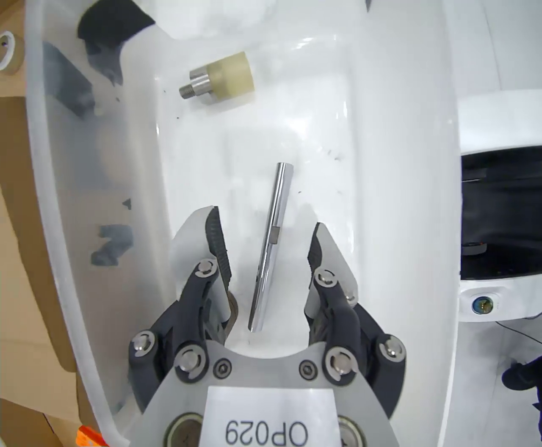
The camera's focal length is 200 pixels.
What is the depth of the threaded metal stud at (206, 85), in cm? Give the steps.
Actual span ≈ 6.1 cm
Edge pixels: (180, 95), (251, 70)
Apparent span = √((251 − 180)² + (95 − 70)²) = 75 px
Depth = focal length × actual span ÷ apparent span = 200 × 6.1 ÷ 75 = 16.3 cm
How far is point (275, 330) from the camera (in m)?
0.193
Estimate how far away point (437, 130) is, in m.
0.153
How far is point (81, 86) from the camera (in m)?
0.122
